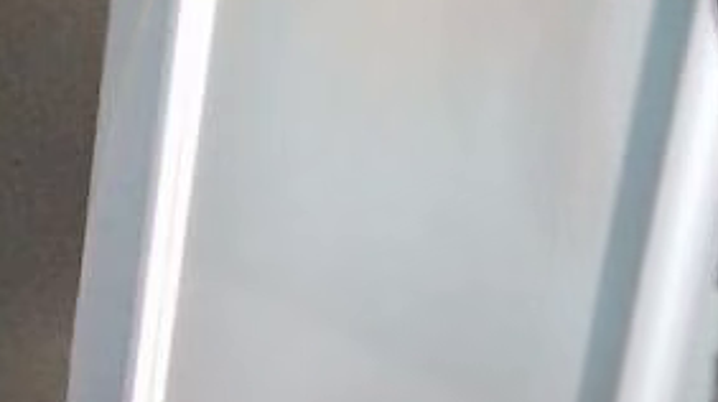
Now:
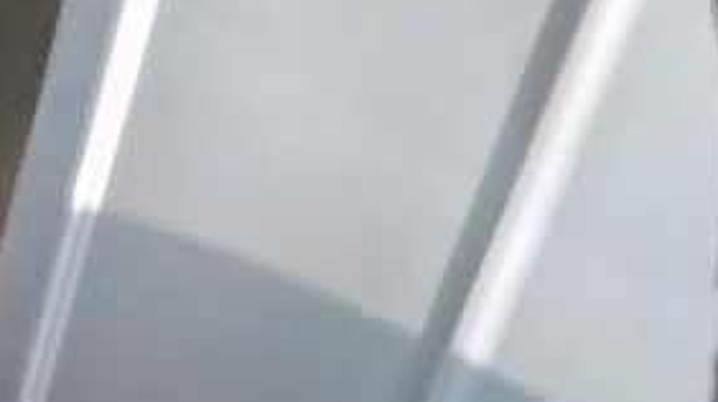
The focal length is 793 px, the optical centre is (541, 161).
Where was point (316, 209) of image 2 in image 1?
[436, 261]
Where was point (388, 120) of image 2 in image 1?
[503, 139]
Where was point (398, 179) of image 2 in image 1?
[527, 205]
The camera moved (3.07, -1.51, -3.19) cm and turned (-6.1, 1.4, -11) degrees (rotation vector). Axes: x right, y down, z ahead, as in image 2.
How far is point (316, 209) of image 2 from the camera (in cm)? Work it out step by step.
In image 1: (436, 261)
Lens distortion: small
Without the rotation = (436, 261) rotated by (6.1, -1.4, 11) degrees = (408, 153)
Shift in x = 408 - 316 = 92 px
Pixels from centre = 408 - 541 = -133 px
Depth = (focal length * move right - pixels from centre * move ahead) / shift = (793 * 3.07 - (-133) * (-3.19)) / 92 = (2434.51 - 424.27) / 92 = 2010.24 / 92 = 21.9 cm
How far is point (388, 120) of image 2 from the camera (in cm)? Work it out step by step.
In image 1: (503, 139)
Lens distortion: small
Without the rotation = (503, 139) rotated by (6.1, -1.4, 11) degrees = (496, 46)
Shift in x = 496 - 388 = 108 px
Pixels from centre = 496 - 541 = -45 px
Depth = (focal length * move right - pixels from centre * move ahead) / shift = (793 * 3.07 - (-45) * (-3.19)) / 108 = (2434.51 - 143.55) / 108 = 2290.96 / 108 = 21.2 cm
